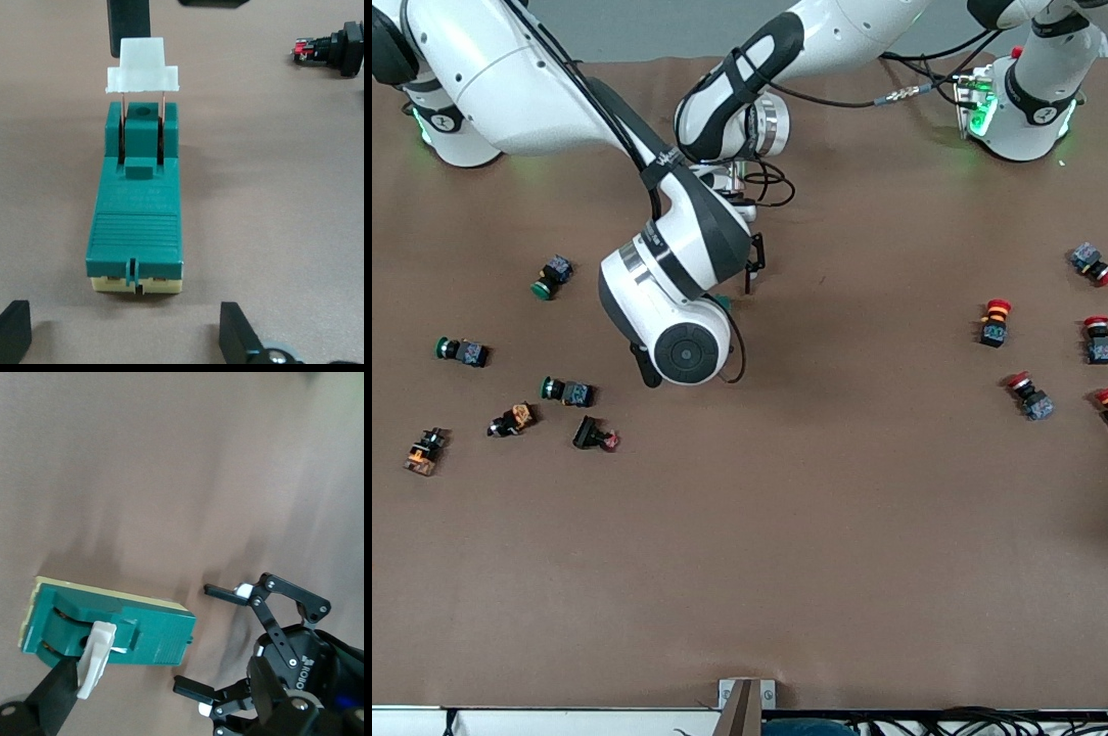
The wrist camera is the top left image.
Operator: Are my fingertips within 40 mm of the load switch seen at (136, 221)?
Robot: No
